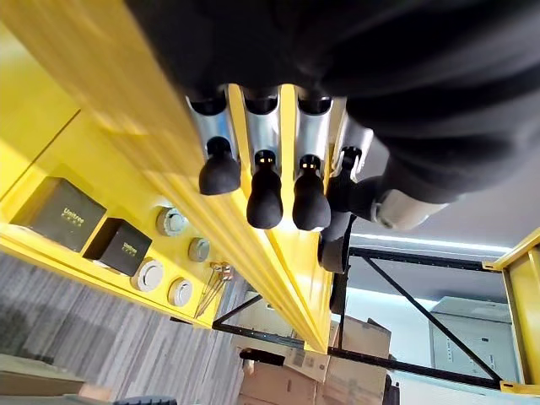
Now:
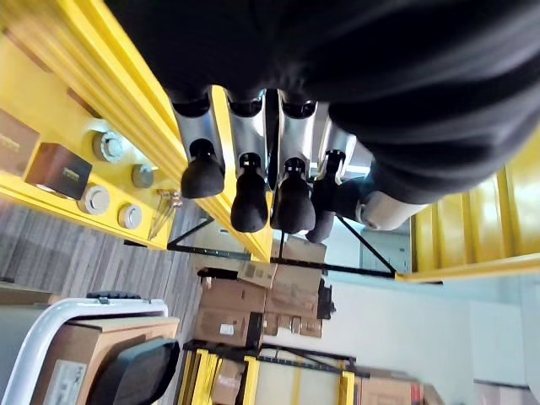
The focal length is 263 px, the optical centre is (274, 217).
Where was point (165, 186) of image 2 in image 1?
[218, 259]
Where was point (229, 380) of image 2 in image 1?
out of view
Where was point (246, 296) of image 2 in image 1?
[293, 388]
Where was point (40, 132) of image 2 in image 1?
[107, 208]
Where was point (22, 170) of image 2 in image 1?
[81, 246]
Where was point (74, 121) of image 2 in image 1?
[142, 198]
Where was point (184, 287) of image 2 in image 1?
[224, 371]
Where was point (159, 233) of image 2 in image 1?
[206, 310]
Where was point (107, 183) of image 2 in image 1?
[163, 258]
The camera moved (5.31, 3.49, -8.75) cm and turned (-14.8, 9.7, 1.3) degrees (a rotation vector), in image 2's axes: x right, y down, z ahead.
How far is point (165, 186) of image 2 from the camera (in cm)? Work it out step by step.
In image 1: (218, 259)
Lens distortion: small
Corrected for the turn = (218, 259) rotated by (14.8, -9.7, -1.3) degrees = (170, 193)
Disparity in y = 193 − 186 = 7 px, too small to triangulate
Depth ≈ 110.0 cm
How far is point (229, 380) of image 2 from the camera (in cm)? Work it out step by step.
In image 1: out of view, so can't triangulate
Depth ≈ 191.5 cm
